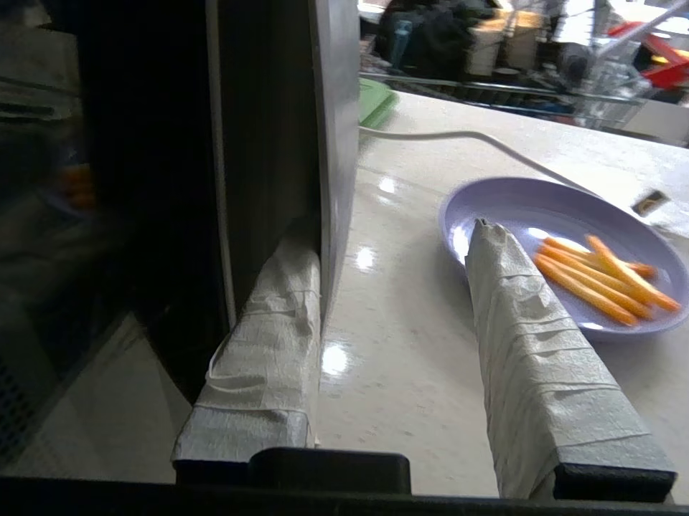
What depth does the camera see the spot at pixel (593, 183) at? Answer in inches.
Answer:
19.2 inches.
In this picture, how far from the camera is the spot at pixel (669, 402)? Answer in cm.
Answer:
28.5 centimeters.
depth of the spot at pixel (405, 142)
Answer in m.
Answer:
0.508 meters.
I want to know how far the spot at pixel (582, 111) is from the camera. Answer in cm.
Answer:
91.3 centimeters.
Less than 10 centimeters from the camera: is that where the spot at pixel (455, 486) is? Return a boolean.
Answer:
False
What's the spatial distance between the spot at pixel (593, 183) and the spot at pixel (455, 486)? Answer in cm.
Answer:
38.9 centimeters.
